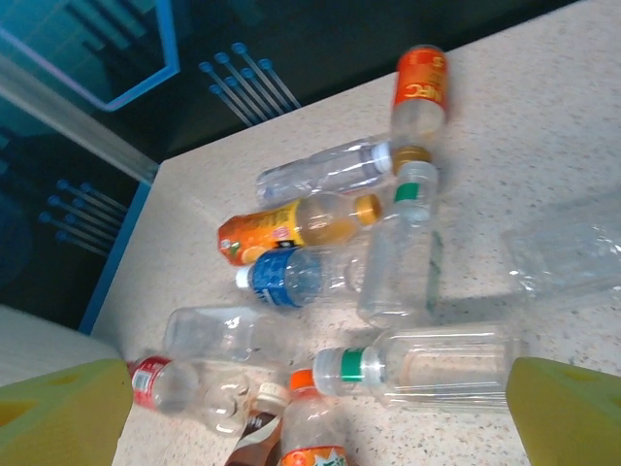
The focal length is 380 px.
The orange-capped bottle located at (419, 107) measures 0.055 meters across.
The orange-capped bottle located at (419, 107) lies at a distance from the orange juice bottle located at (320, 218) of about 0.156 meters.
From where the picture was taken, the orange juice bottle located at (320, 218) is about 0.406 meters away.
